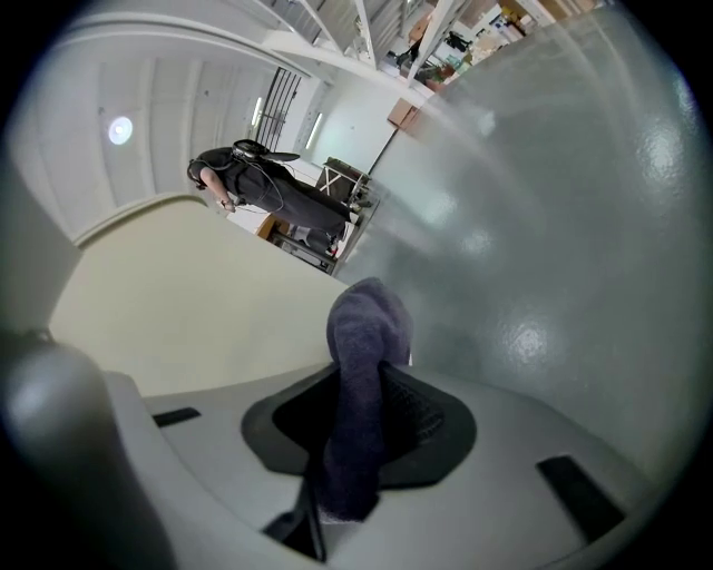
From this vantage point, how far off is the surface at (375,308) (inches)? 4.5 inches
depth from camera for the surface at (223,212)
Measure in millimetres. 5781 millimetres
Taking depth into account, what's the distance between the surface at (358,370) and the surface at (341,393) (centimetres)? 1.9 centimetres
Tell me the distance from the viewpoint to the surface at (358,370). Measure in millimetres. 95 millimetres
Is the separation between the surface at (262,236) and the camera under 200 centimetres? Yes
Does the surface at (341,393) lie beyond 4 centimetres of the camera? Yes
